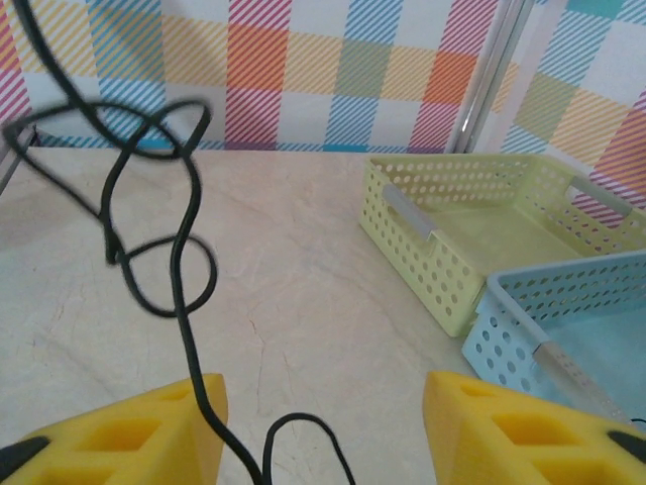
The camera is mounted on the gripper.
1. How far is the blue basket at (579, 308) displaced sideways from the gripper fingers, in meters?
Right: 0.247 metres.
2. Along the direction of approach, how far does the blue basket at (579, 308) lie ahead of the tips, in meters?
0.243 metres.
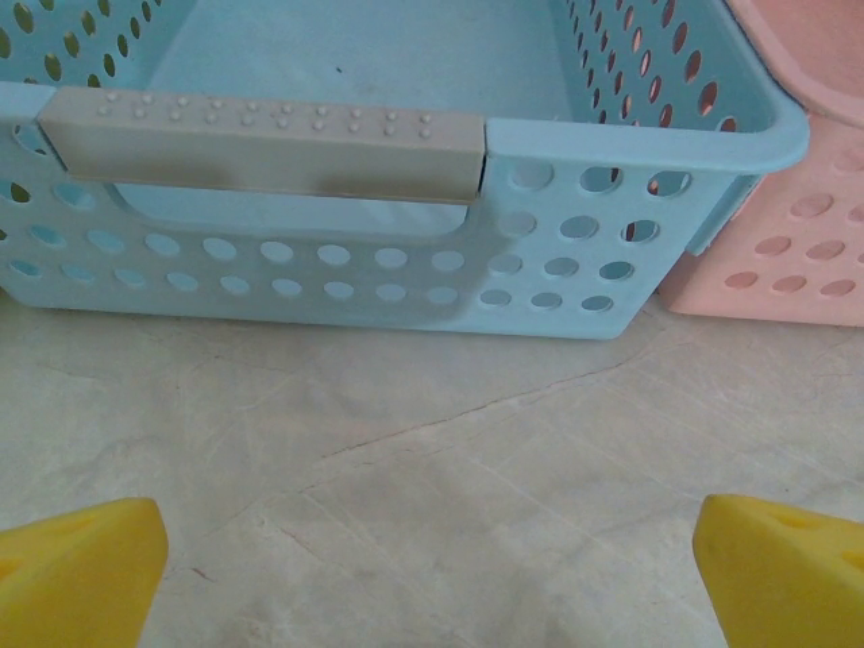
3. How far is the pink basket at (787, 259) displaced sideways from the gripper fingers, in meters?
Right: 0.101 metres.
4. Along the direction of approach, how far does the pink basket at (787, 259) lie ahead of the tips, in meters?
0.072 metres.
